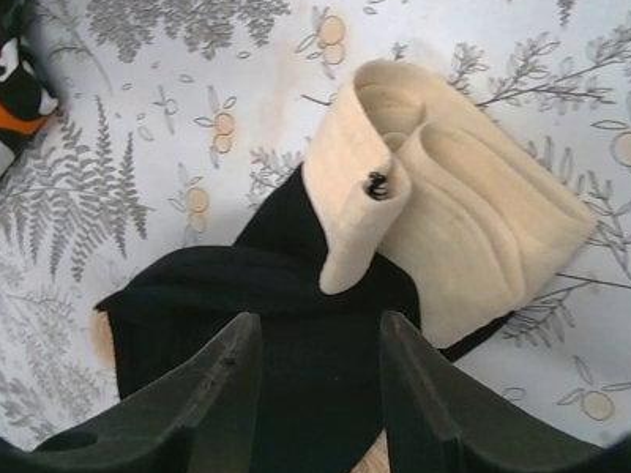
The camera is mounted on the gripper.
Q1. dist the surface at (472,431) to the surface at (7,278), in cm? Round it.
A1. 36 cm

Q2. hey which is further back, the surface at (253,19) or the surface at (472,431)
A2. The surface at (253,19)

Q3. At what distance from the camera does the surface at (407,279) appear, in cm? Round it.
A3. 19 cm

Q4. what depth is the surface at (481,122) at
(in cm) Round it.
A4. 19 cm

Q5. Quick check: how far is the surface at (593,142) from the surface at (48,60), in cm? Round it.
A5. 26 cm

